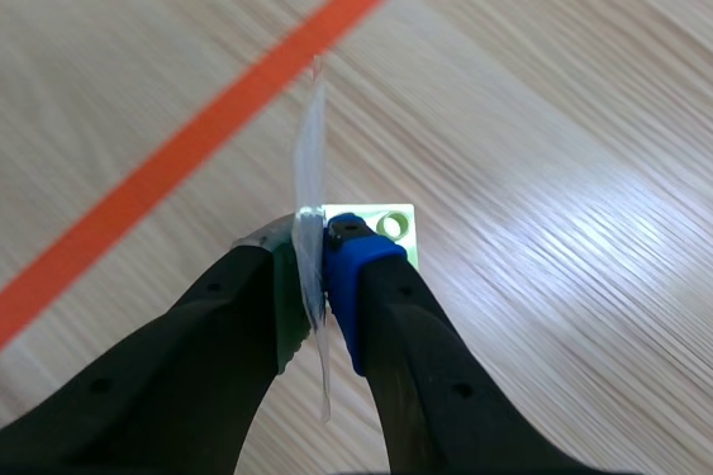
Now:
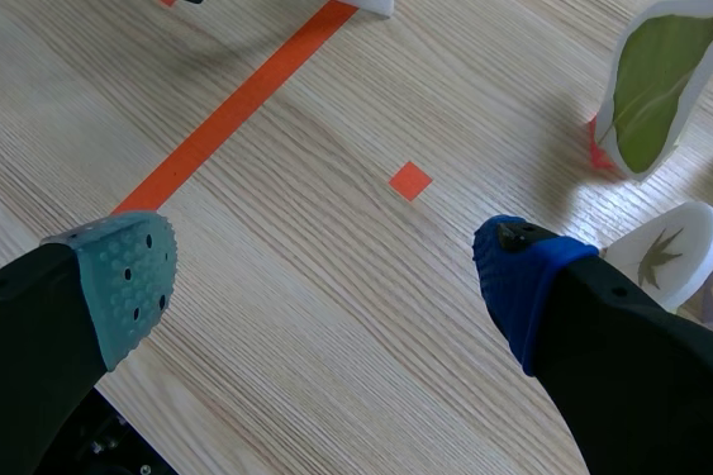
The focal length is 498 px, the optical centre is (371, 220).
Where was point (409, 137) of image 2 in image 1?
hidden
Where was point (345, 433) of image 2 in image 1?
out of view
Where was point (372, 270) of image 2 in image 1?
out of view
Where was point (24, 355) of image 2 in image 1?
on the gripper
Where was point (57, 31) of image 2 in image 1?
out of view
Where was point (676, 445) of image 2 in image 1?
on the gripper
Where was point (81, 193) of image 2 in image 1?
out of view
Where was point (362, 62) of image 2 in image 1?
[130, 306]
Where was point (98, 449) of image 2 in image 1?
out of view
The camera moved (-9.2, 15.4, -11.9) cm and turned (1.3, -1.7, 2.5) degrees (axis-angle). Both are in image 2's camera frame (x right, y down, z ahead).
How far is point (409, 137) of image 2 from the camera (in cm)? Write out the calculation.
Same point in image 1: hidden, so can't triangulate
Estimated depth ≈ 32.3 cm
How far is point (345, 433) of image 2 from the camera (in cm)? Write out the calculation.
Same point in image 1: out of view, so can't triangulate
Estimated depth ≈ 27.5 cm
